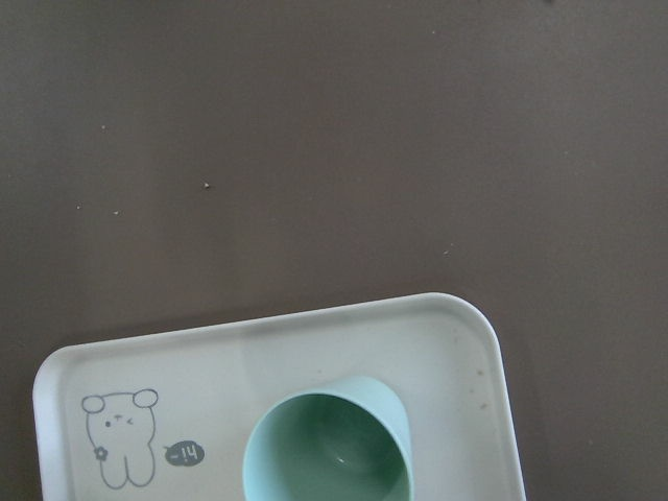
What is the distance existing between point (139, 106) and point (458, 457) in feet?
0.995

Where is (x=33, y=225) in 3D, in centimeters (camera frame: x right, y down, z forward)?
(-21.9, -1.7, 35.0)

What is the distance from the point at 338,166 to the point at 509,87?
108 millimetres

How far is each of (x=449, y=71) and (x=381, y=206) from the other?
88mm

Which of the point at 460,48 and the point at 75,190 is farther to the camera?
the point at 75,190

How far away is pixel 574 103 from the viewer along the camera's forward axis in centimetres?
26.6

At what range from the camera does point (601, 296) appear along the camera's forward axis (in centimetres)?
25.9

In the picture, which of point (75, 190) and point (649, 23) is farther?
point (75, 190)

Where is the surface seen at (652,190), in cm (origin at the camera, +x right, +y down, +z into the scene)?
(16.8, -3.1, 25.5)

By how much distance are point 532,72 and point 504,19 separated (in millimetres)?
36

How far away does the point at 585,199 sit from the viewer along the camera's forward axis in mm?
263

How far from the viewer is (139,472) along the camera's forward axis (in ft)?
1.047

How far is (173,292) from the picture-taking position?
0.320 meters

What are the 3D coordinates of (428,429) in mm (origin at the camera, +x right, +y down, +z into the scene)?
(53, 103, 276)

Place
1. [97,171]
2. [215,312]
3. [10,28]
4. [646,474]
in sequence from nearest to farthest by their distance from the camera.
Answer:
[646,474], [215,312], [97,171], [10,28]

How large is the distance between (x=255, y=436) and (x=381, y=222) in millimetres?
138

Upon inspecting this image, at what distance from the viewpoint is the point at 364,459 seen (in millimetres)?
281

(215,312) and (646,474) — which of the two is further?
(215,312)

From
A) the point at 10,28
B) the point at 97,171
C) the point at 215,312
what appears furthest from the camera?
the point at 10,28

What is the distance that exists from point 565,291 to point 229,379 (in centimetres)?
20.6

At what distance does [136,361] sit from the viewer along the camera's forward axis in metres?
0.323

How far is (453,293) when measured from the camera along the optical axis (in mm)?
277

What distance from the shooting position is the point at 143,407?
12.60 inches
